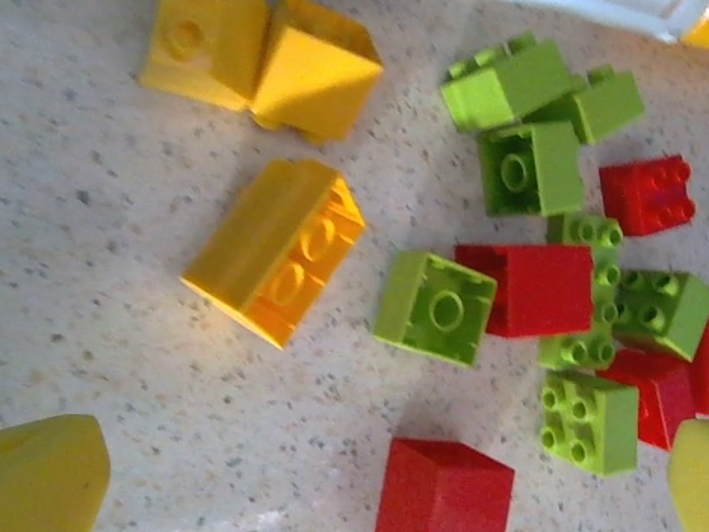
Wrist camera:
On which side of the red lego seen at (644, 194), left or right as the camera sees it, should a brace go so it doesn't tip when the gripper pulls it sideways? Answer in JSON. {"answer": "left"}
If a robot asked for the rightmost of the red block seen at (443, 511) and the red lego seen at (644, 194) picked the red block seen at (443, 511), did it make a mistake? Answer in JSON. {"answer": "yes"}
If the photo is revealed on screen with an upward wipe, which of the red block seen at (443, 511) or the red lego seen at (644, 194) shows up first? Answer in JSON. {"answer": "the red block"}
